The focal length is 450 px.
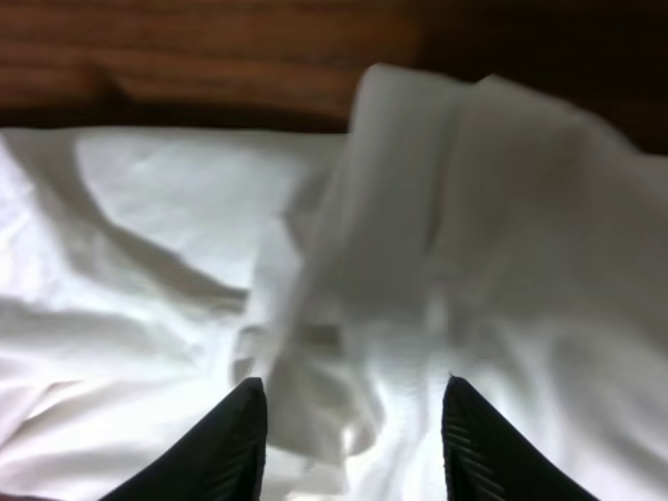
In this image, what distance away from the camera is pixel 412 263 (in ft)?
0.462

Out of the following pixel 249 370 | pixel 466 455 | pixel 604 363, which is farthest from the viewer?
pixel 249 370

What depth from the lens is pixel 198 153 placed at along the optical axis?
14.9cm

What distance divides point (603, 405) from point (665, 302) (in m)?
0.035

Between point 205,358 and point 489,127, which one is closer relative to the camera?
point 489,127

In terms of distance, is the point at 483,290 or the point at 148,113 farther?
the point at 148,113

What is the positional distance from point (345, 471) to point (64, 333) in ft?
0.368

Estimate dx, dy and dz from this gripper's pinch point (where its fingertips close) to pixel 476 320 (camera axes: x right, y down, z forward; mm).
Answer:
(40, -13, 43)

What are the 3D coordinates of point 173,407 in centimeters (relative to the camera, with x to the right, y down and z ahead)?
(-5.9, 5.8, 16.9)

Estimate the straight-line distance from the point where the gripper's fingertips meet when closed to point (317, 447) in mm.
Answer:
63

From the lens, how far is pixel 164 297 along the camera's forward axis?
0.155m

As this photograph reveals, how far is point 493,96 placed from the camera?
0.434 ft

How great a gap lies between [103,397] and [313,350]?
0.090m

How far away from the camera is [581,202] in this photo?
12.9cm

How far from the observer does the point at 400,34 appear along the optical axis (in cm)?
14.0

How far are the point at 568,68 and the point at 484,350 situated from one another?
0.287ft

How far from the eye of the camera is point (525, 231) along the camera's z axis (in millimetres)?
133

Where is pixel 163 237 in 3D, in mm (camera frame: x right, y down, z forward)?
(-58, -5, 156)

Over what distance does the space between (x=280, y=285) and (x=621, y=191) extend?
0.350 feet

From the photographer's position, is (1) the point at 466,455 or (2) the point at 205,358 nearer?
(1) the point at 466,455

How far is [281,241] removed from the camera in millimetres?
146

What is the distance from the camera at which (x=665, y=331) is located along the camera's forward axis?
126mm

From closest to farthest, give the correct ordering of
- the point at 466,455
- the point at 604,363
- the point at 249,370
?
the point at 466,455
the point at 604,363
the point at 249,370

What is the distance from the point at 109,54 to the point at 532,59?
0.149 m

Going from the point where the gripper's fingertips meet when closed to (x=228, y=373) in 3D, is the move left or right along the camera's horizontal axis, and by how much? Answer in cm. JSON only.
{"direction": "left", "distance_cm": 3.9}

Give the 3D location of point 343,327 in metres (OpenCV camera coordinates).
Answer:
(0.003, 0.025, 0.144)

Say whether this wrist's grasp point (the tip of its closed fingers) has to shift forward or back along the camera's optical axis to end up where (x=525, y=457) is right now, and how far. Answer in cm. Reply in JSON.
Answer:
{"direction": "back", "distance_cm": 3.3}
